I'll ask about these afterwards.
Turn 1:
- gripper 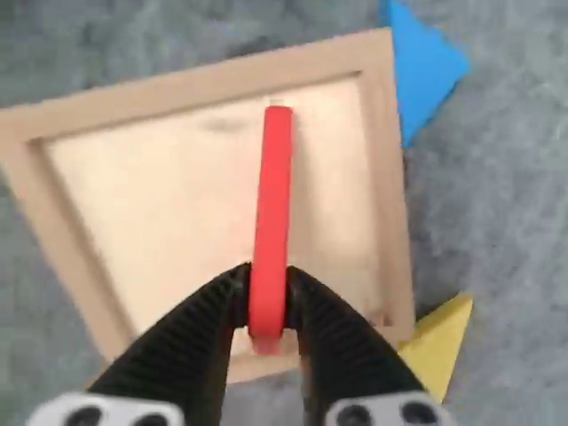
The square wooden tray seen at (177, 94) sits 12.4 cm from the camera.
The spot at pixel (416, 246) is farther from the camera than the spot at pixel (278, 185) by 5.0 cm.
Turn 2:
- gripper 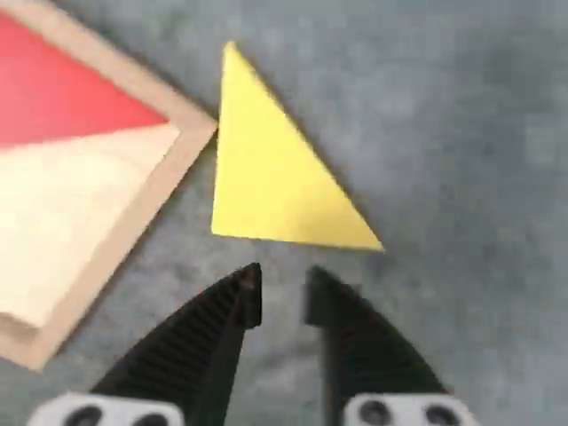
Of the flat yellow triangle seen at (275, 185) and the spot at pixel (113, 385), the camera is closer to the spot at pixel (113, 385).
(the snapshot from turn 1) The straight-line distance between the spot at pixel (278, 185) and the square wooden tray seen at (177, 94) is 4.2 cm.
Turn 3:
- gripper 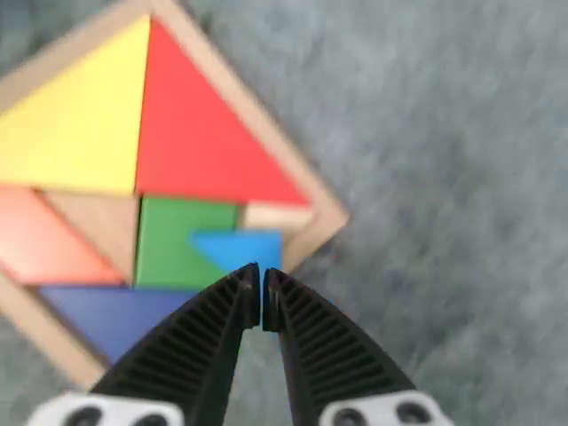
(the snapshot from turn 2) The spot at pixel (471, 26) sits 15.2 cm from the camera.
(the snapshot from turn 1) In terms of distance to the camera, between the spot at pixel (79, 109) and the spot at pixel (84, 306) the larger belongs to the spot at pixel (84, 306).
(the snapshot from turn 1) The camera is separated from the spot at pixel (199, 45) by 12.8 cm.
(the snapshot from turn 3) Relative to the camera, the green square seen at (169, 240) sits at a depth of 15.3 cm.
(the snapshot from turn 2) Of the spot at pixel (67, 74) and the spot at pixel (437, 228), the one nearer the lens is the spot at pixel (67, 74).
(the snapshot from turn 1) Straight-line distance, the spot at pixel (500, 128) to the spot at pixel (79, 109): 14.9 cm.
